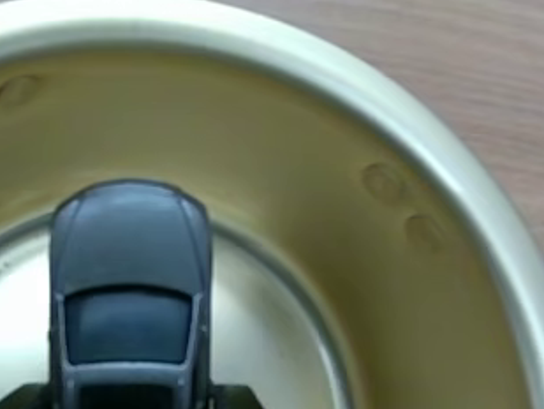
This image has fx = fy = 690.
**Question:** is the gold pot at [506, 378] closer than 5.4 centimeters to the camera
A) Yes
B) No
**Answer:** B

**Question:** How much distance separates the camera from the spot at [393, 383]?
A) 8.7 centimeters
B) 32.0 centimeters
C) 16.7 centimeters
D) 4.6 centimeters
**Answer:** C

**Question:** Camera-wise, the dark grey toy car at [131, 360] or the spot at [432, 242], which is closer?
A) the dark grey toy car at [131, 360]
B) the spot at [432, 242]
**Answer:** A

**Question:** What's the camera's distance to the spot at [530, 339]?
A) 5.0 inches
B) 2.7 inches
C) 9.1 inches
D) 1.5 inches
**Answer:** A

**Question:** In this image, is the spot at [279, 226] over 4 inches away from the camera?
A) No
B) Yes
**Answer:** B

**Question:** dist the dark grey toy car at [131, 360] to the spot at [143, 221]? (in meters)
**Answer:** 0.022 meters

